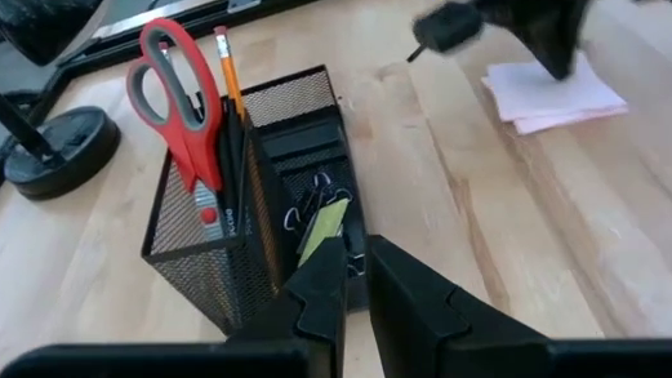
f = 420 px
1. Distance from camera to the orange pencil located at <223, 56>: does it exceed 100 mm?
Yes
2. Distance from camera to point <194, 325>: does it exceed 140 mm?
Yes
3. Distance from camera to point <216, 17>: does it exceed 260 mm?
Yes
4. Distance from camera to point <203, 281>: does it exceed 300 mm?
No
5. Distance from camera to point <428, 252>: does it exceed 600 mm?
No
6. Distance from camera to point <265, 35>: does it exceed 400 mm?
Yes
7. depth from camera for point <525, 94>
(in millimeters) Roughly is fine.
343 mm
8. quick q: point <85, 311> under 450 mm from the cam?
Yes
